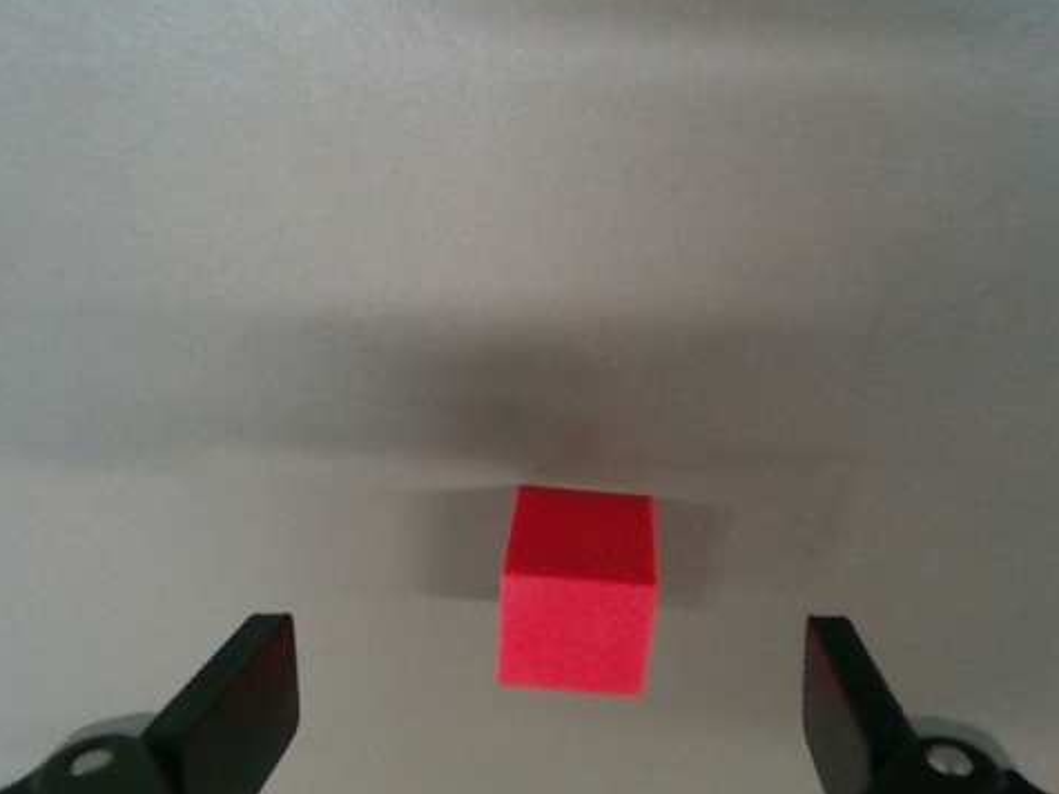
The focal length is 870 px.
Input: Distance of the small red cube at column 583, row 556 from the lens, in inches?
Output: 7.8 in
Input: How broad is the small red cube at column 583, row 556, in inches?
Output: 1.3 in
